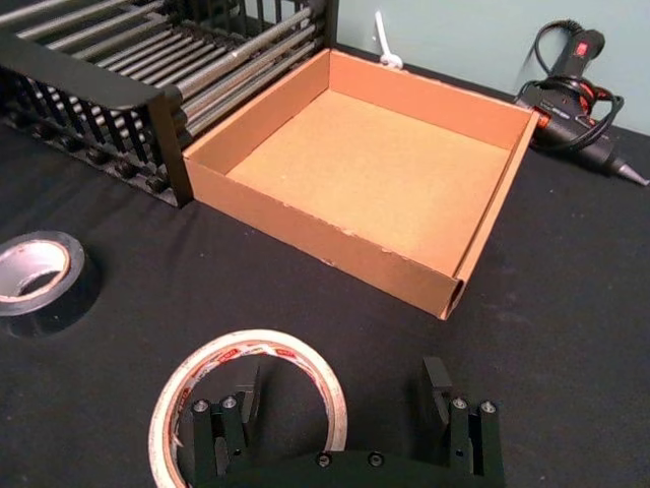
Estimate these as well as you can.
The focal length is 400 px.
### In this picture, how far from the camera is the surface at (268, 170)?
About 32.1 centimeters

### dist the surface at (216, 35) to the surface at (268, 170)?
About 23.3 centimeters

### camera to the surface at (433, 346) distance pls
About 22.7 centimeters

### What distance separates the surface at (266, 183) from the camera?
About 31.1 centimeters

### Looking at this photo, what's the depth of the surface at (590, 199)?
About 31.2 centimeters

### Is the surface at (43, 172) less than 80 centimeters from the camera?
Yes

